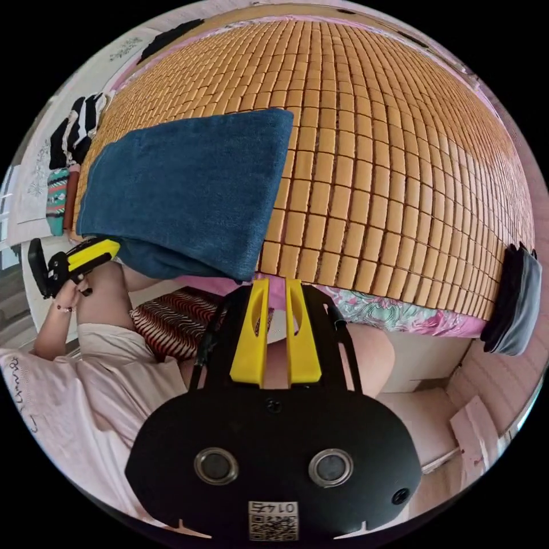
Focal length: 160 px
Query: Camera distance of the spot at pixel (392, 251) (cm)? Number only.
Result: 16.7
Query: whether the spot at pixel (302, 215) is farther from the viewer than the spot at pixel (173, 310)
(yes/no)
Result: No.
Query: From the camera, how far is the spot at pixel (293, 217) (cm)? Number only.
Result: 18.1
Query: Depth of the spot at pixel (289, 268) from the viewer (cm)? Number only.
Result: 19.6
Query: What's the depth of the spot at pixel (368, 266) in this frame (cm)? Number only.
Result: 17.8
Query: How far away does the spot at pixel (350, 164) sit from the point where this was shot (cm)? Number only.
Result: 15.1
